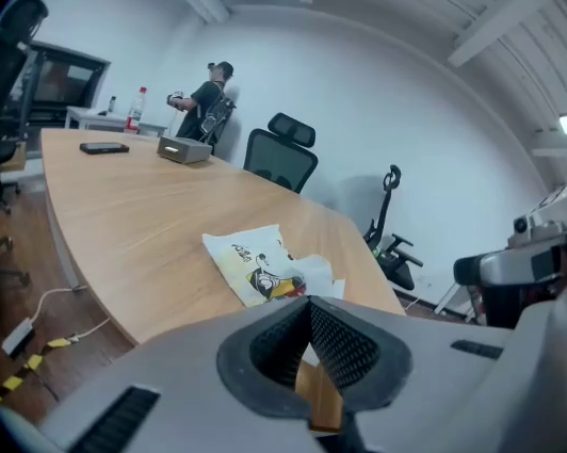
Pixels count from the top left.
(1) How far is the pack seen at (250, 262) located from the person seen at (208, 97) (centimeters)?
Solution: 172.4cm
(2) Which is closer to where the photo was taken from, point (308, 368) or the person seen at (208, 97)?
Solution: point (308, 368)
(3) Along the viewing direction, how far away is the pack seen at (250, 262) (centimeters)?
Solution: 15.7cm
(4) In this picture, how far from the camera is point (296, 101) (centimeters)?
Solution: 133.4cm
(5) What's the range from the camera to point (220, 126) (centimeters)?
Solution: 141.5cm
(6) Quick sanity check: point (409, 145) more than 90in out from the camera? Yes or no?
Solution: no
